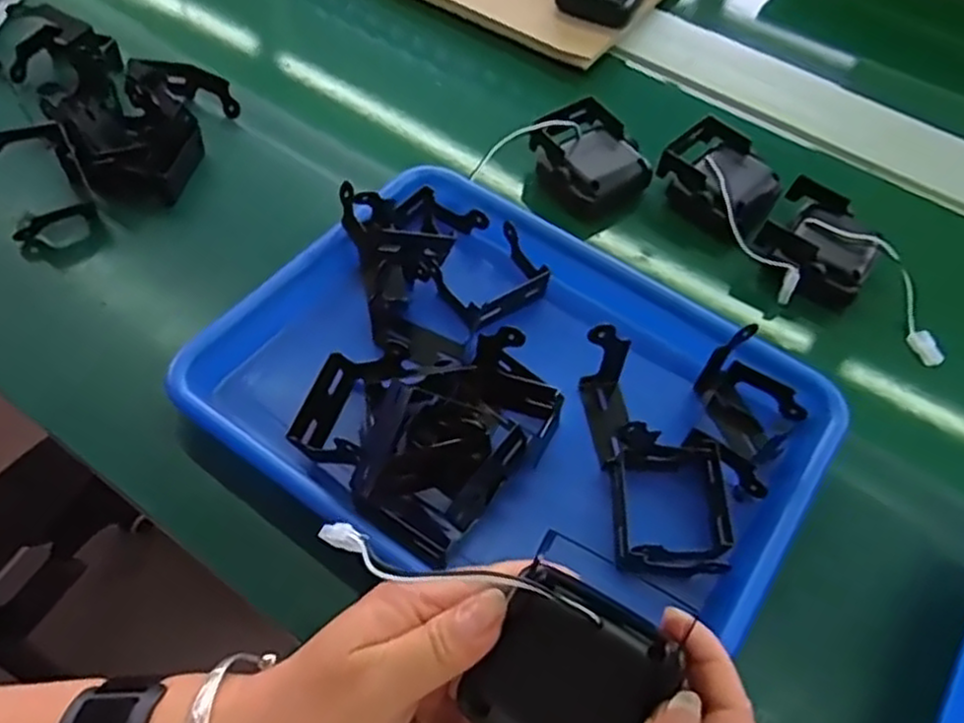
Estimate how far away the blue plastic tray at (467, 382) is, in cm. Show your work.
Endpoints: (197, 334), (753, 621)
Real size ≈ 36.2 cm
Size in pixels = √((753 − 197)² + (621 − 334)²) = 626 px
Focal length ≈ 740 px
Distance from the camera = focal length × real size / size in pixels = 740 × 36.2 / 626 = 42.8 cm
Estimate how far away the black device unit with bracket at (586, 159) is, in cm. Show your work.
Endpoints: (551, 111), (619, 210)
Real size ≈ 9.2 cm
Size in pixels = √((619 − 551)² + (210 − 111)²) = 120 px
Distance from the camera = focal length × real size / size in pixels = 740 × 9.2 / 120 = 56.7 cm
